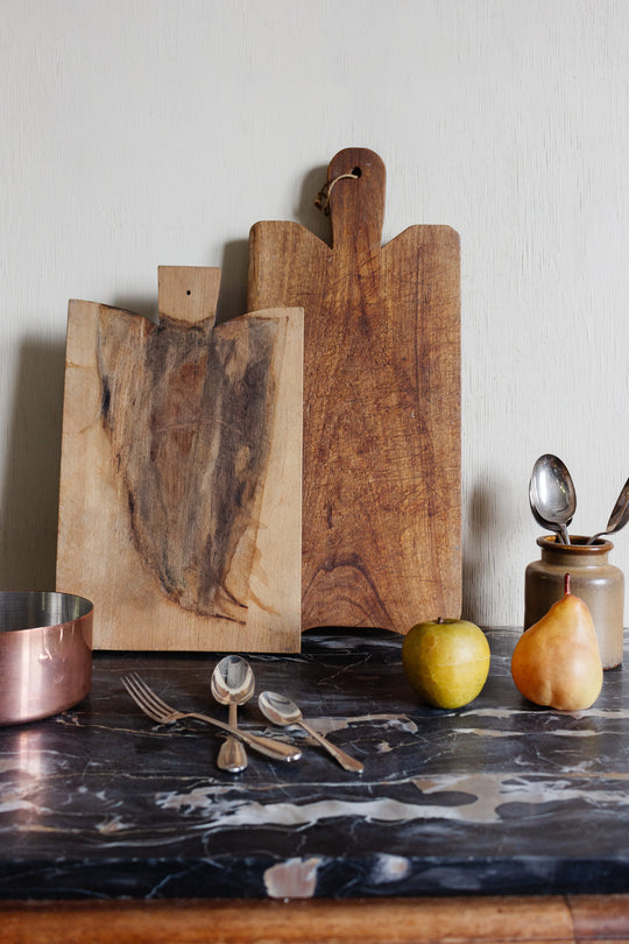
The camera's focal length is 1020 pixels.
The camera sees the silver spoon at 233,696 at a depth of 865 mm.
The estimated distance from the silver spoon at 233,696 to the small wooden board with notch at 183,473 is 243 mm.
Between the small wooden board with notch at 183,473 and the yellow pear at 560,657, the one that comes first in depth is the yellow pear.
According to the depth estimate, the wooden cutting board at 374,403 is 1042 mm from the camera.
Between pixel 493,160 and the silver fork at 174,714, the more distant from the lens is pixel 493,160.
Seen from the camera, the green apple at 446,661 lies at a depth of 844 mm.
